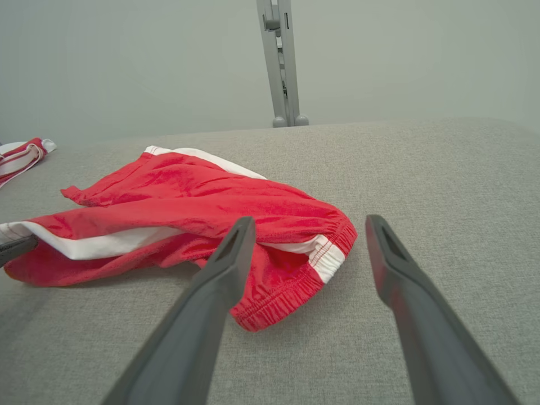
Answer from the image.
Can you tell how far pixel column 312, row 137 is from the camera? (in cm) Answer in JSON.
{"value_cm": 42.6}

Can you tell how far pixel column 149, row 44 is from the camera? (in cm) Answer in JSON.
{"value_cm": 76.0}

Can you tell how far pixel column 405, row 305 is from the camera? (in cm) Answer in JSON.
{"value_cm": 6.9}

